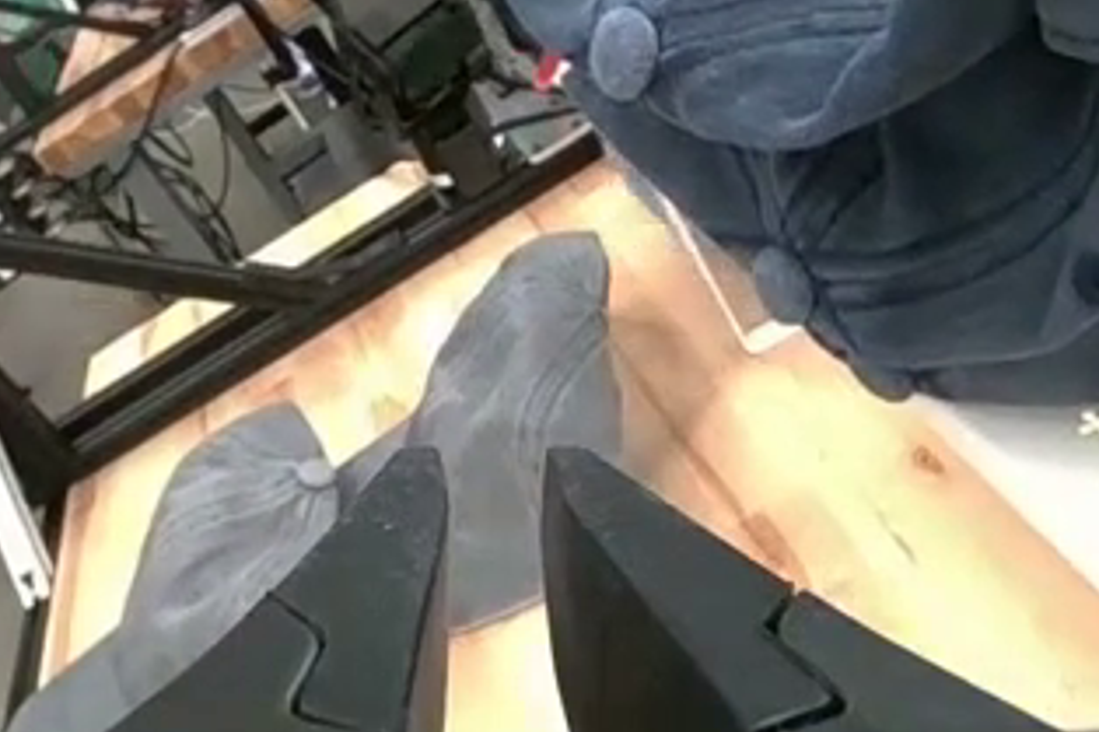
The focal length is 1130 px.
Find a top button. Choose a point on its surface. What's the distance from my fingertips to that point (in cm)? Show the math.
Where the fingertips would meet: pixel (515, 511), depth ~ 10.9 cm
Top button: pixel (628, 43), depth ~ 20.9 cm
Forward = object depth - fingertip depth = 20.9 - 10.9 = 10.0 cm
Right of the fingertips ~ 3.1 cm
Down from the fingertips ~ -6.9 cm
Total distance = sqrt(forward**2 + right**2 + down**2) = sqrt(10.0**2 + 3.1**2 + (-6.9)**2) = 12.5 cm
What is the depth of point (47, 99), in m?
1.988
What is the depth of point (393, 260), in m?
0.793
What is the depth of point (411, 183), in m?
0.884
